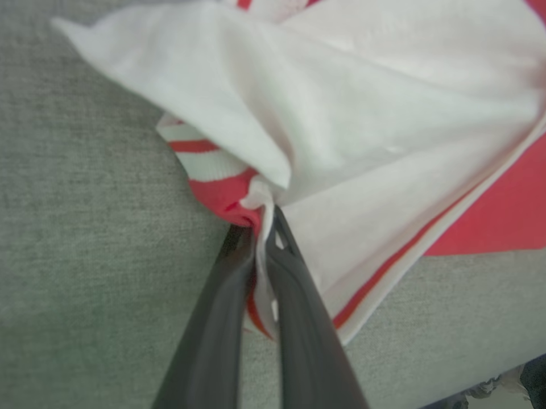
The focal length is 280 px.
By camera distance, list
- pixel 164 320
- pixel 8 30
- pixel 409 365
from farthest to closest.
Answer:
pixel 409 365 → pixel 164 320 → pixel 8 30

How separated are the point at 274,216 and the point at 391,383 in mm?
119

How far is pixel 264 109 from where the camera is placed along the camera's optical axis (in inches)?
2.91

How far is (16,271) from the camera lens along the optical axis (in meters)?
0.069

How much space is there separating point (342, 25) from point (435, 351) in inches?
6.19

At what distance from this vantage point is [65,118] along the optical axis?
64 mm

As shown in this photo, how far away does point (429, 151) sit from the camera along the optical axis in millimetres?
103

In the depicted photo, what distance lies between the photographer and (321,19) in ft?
0.257

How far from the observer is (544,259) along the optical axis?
0.161 m

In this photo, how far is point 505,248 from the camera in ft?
0.470

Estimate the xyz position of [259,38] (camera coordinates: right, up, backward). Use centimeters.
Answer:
(-0.3, 4.1, -6.7)

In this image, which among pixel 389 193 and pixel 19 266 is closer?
pixel 19 266

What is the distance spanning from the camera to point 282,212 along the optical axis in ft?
0.292

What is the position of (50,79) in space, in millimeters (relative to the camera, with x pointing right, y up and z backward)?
(-54, 31, -61)

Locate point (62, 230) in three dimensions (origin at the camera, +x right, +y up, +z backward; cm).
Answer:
(-5.7, -0.7, -7.0)

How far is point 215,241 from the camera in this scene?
0.287ft

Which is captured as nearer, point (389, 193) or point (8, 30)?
point (8, 30)

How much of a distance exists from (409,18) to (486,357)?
18.8cm

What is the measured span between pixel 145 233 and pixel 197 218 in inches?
0.61

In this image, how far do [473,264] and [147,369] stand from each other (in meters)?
0.147

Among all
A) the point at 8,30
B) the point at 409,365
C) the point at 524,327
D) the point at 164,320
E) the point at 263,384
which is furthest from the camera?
the point at 524,327

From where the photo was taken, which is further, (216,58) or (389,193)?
(389,193)
